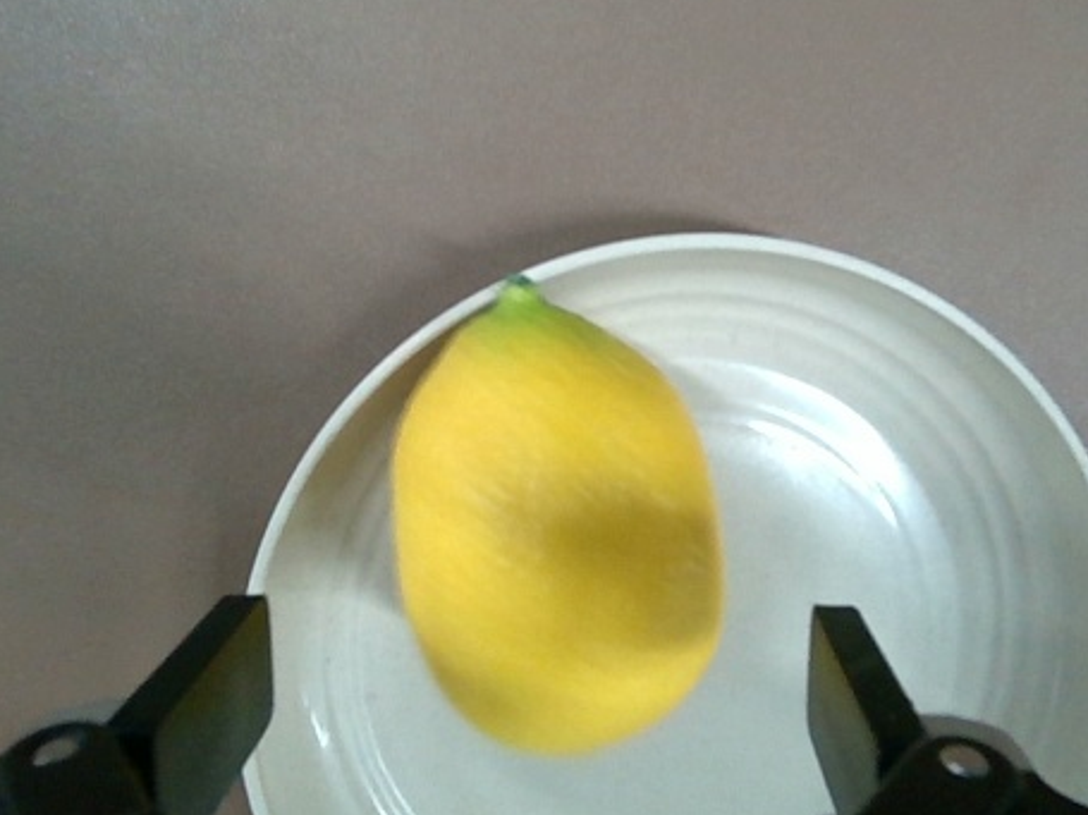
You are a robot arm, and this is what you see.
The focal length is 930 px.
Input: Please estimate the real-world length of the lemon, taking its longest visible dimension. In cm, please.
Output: 8.6cm
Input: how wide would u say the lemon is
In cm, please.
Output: 5.7cm
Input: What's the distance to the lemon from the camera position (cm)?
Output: 15.6cm
